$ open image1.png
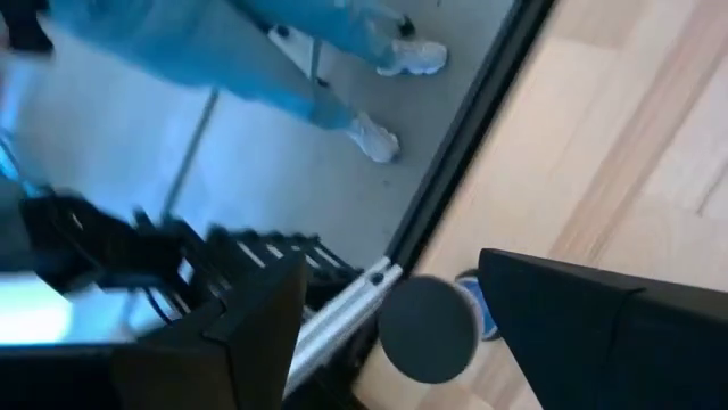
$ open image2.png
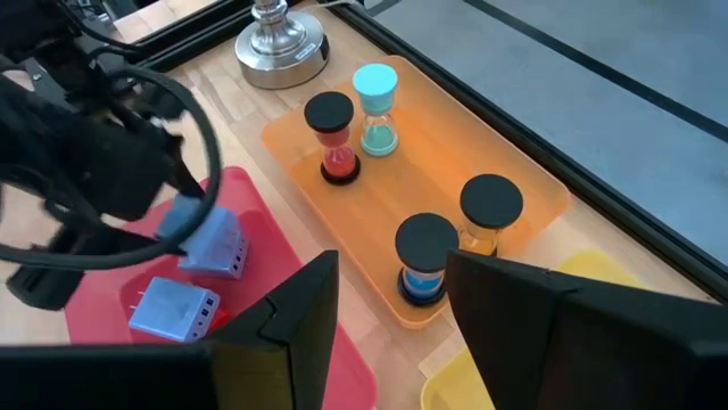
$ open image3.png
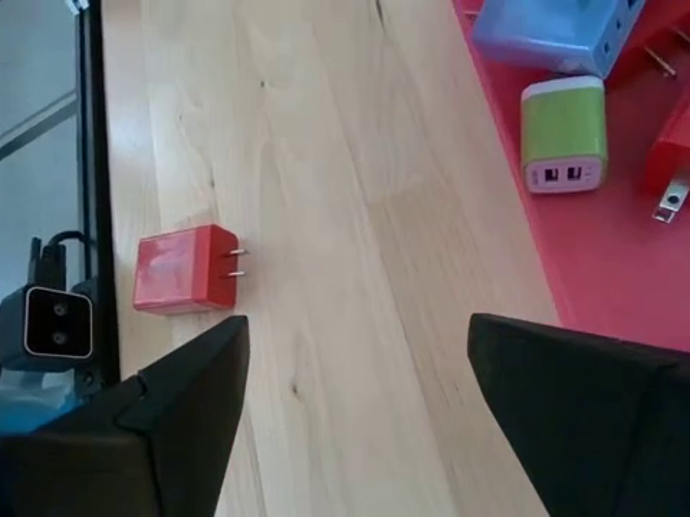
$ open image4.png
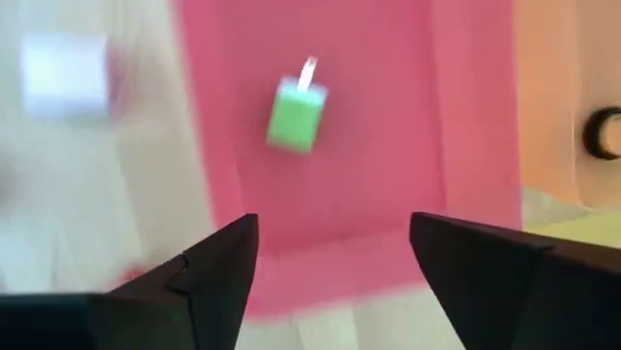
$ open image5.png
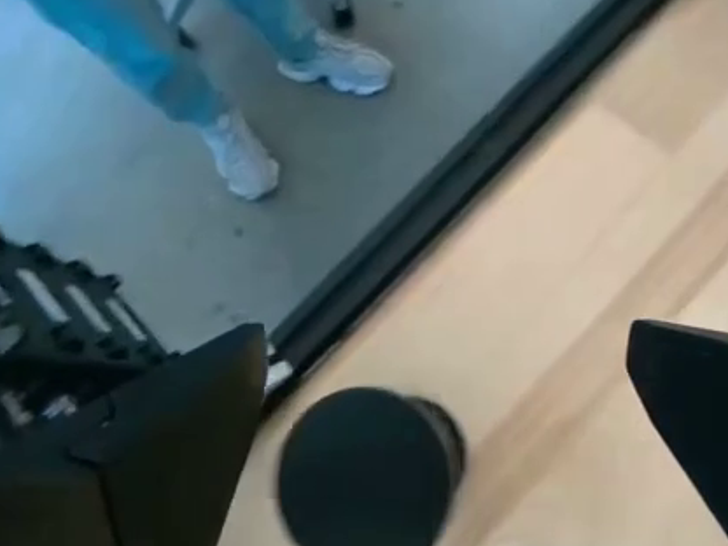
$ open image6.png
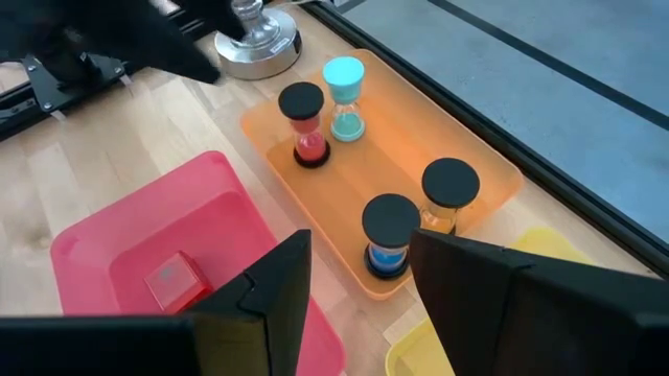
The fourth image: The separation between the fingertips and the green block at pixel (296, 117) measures 11 centimeters.
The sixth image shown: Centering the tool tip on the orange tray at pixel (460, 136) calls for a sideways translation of 15 centimeters right.
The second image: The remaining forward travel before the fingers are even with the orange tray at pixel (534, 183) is 29 centimeters.
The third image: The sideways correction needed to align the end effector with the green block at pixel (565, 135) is 9 centimeters right.
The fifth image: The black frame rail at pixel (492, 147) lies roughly 17 centimeters from the fingertips.
